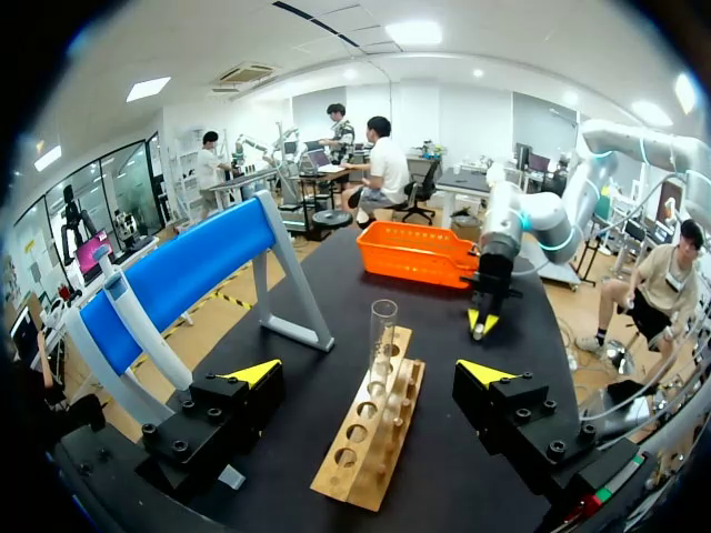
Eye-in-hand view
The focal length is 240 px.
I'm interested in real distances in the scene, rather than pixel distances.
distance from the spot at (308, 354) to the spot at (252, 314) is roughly 18 cm
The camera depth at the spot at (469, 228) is 213 cm.
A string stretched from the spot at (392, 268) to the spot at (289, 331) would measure 28 cm.
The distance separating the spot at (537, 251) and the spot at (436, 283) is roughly 232 cm.
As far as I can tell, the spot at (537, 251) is 209 cm from the camera.
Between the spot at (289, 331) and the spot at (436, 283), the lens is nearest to the spot at (289, 331).
